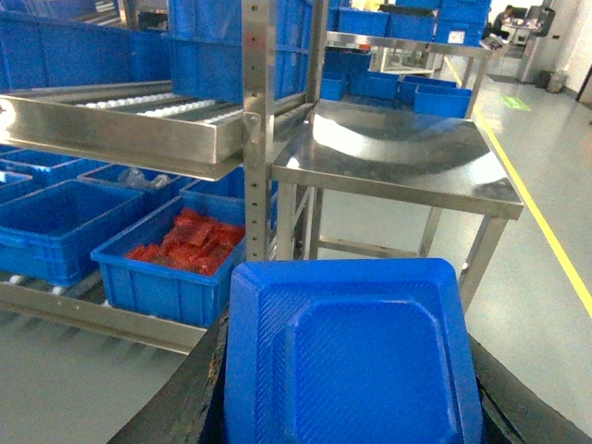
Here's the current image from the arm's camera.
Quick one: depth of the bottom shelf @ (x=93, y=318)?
1029 mm
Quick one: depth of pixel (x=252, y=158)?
801 mm
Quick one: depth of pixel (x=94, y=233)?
1139 mm
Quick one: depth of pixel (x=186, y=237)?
1255 mm
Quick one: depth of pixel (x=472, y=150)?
1035 mm
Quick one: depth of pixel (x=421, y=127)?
1185 mm
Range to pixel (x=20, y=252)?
1057 mm
